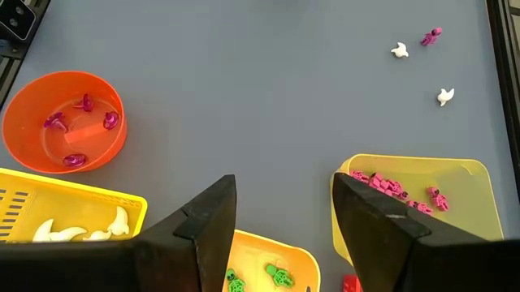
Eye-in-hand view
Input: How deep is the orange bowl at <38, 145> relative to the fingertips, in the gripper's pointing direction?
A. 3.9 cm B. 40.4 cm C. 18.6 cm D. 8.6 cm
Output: C
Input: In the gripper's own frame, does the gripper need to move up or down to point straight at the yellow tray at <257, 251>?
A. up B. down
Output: B
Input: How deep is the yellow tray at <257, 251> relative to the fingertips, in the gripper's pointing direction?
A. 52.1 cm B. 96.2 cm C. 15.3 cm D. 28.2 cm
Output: C
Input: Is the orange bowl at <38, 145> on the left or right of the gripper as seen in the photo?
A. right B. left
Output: B
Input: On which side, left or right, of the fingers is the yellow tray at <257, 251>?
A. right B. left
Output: B
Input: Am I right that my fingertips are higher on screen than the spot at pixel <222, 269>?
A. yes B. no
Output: A
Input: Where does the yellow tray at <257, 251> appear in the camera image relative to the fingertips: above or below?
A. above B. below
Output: B
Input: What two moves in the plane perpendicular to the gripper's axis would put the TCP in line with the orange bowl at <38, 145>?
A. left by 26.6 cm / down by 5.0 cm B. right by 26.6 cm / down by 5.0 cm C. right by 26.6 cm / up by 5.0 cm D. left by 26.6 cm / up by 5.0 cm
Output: A
